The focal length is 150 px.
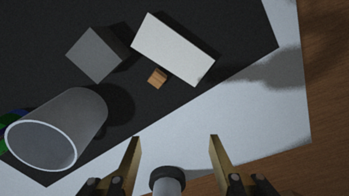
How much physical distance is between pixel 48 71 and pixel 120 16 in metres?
0.16

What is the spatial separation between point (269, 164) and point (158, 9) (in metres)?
1.46

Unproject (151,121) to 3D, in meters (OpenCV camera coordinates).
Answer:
(-0.047, 0.047, 0.310)

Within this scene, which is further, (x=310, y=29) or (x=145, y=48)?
(x=310, y=29)

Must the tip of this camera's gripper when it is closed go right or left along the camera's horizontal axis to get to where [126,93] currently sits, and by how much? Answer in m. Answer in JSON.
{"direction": "left", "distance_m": 0.090}

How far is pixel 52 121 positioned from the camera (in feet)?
0.62

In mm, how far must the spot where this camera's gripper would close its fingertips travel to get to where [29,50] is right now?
288

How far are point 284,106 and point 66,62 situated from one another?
405mm

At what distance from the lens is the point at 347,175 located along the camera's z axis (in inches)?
51.44

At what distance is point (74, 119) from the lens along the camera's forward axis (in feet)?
0.70

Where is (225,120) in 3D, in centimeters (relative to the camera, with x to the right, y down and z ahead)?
(10.3, 4.5, 31.0)

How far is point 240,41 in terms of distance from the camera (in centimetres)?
24.3

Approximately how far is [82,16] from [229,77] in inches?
9.95

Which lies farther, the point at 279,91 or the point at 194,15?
the point at 279,91

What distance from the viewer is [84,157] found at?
0.35 metres

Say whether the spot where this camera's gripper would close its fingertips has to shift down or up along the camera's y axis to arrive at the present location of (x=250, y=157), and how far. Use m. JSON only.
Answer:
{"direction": "down", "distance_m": 0.097}

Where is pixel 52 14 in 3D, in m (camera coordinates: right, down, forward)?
(-0.180, -0.124, 0.227)

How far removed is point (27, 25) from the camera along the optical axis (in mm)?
234

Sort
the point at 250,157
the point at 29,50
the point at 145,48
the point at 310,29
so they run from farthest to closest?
the point at 310,29
the point at 250,157
the point at 29,50
the point at 145,48

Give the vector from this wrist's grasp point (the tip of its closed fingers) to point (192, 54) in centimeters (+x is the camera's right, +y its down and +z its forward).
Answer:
(2.5, -10.4, 8.6)

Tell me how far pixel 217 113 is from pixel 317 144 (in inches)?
53.12

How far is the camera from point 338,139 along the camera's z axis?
113.2 cm

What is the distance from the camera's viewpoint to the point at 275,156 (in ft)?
3.97

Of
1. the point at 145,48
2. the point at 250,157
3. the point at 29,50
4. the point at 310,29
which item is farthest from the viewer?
the point at 310,29

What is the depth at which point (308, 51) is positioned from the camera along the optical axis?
860 millimetres

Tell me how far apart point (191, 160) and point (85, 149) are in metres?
0.24

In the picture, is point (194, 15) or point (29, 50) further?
point (29, 50)
